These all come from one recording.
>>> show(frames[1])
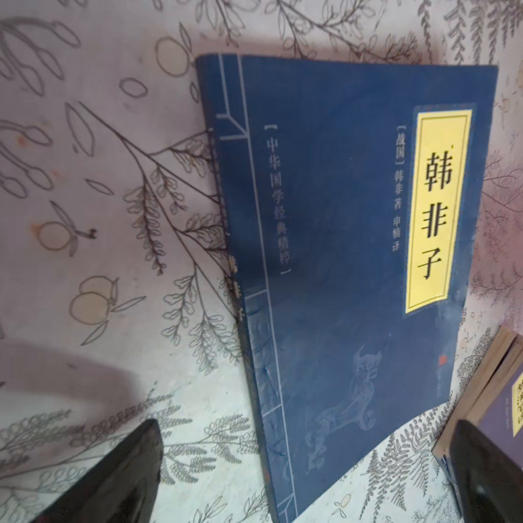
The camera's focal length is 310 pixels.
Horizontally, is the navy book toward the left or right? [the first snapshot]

Right

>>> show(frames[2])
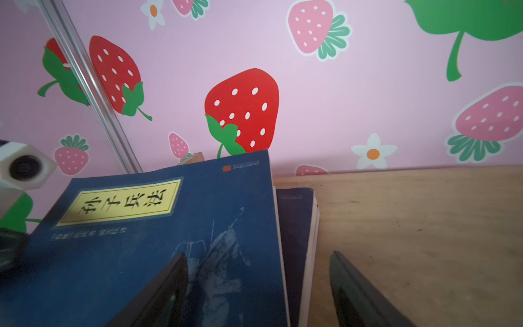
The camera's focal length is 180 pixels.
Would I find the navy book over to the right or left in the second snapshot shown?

Left

